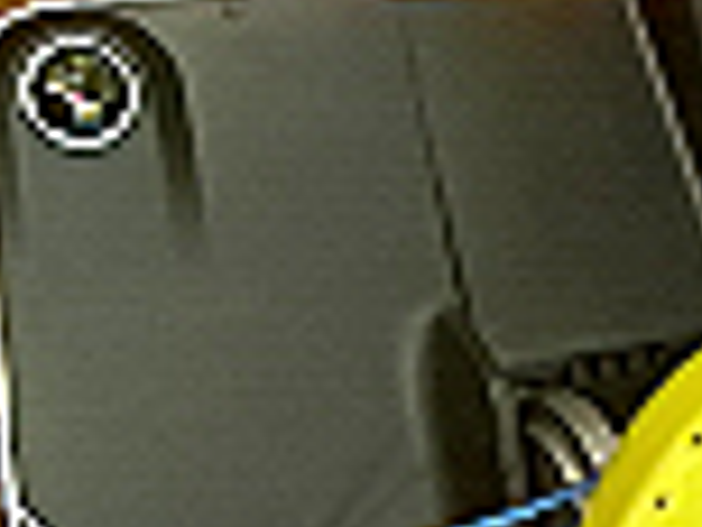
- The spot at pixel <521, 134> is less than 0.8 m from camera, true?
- yes
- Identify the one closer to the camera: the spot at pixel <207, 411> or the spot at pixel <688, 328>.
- Closer: the spot at pixel <207, 411>
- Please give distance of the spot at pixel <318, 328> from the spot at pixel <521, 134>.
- Looks like 0.187 m.
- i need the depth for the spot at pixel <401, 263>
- It's 0.438 m away.
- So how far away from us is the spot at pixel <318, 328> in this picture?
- I'd estimate 0.424 m.
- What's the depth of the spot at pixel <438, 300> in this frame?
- That's 0.435 m.
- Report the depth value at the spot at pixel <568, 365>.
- Maybe 0.467 m.
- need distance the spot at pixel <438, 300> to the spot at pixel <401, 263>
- Around 0.027 m, point to point.
